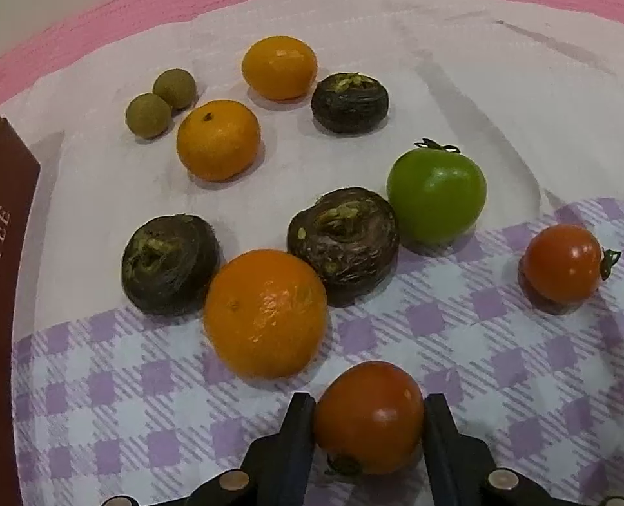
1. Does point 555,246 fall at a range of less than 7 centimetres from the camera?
Nope
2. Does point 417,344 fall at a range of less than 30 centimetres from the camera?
Yep
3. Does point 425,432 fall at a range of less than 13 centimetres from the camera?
Yep
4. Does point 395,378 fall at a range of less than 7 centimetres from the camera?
Nope
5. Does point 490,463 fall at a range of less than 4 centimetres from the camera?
Nope
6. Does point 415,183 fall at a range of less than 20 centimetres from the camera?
Yep
